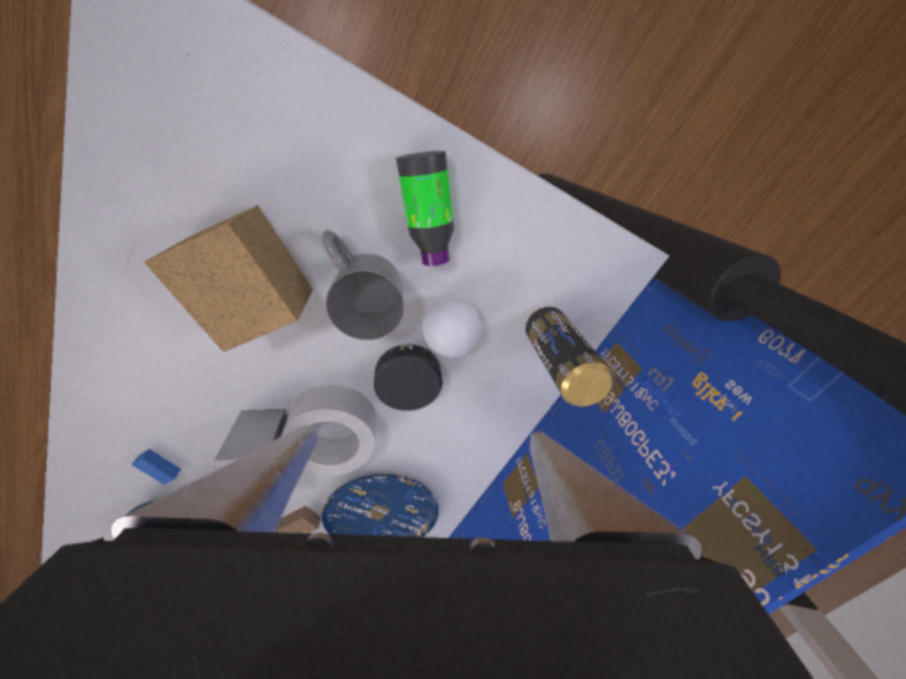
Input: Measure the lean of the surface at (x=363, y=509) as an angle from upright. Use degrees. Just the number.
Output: 90
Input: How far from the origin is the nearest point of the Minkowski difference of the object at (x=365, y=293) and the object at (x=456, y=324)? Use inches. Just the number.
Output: 1
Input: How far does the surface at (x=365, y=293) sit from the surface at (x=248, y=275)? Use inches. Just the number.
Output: 5
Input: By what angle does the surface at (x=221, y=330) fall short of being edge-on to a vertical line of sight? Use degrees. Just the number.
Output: 90
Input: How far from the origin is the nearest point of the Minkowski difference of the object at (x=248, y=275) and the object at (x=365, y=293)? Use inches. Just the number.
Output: 1
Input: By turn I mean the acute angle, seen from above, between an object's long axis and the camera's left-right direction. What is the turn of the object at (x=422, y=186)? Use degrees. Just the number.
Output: 83
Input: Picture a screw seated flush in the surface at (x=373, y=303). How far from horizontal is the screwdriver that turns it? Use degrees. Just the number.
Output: 90
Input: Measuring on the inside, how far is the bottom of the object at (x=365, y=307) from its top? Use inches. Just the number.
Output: 2
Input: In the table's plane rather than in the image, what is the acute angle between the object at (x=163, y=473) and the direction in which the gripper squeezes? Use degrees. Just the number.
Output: 59
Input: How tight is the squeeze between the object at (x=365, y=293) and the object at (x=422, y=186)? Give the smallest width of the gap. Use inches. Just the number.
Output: 1
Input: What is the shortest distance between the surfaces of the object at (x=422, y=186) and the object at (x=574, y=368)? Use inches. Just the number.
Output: 5
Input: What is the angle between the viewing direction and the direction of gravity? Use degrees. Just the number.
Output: 31
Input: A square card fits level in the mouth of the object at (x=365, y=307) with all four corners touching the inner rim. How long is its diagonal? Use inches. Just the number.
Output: 3
